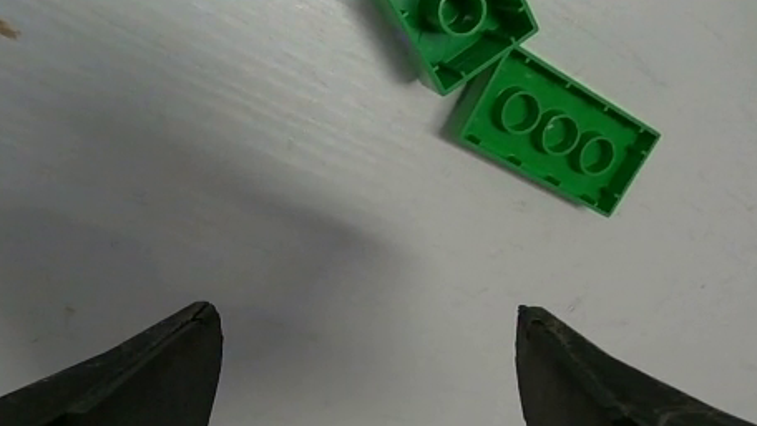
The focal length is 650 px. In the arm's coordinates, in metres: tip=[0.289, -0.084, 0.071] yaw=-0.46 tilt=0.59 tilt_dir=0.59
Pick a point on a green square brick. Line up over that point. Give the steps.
Green square brick: at (455, 4)
Where the gripper would land: (312, 231)
Offset right in the image ≈ 0.038 m
Offset up in the image ≈ 0.067 m
Image right, in the arm's axes = (cos(yaw), sin(yaw)) = (cos(-0.46), sin(-0.46)) = (0.896, -0.444)
Image up, in the arm's axes = (-sin(yaw), cos(yaw)) = (0.444, 0.896)
Move = offset right × image right + offset up × image up = 0.038 × (0.896, -0.444) + 0.067 × (0.444, 0.896) = (0.064, 0.043) m
Target = tip + move = (0.289, -0.084) + (0.064, 0.043) = (0.353, -0.041) m
Distance to move = √(0.064² + 0.043²) = 0.077 m
Lined up before moving (within 0.02 m)? 0.077 ≥ 0.02, so no
